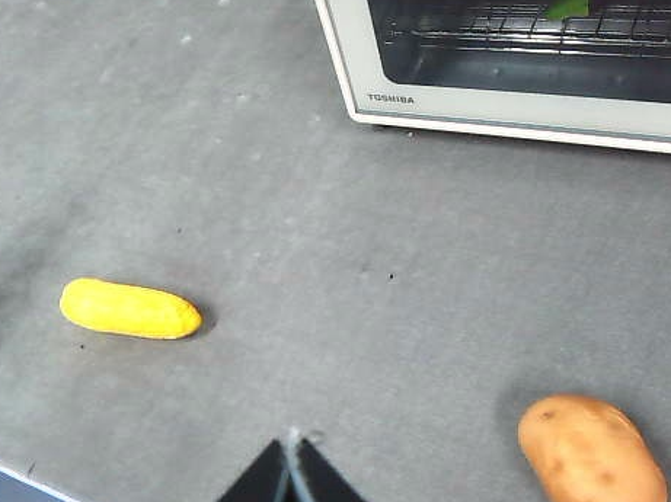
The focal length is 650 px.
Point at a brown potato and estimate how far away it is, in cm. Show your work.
Pixel: (594, 464)
Opposite edges: (545, 494), (642, 438)
Span in pixels = √((642 − 545)² + (494 − 438)²) = 112 px
Actual span ≈ 6.1 cm
Depth = focal length × actual span / span in pixels = 650 × 6.1 / 112 = 35.4 cm
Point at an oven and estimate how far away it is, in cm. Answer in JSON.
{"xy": [529, 53], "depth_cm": 51.9}
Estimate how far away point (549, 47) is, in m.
0.506
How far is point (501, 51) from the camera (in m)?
0.531
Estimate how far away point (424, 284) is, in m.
0.513
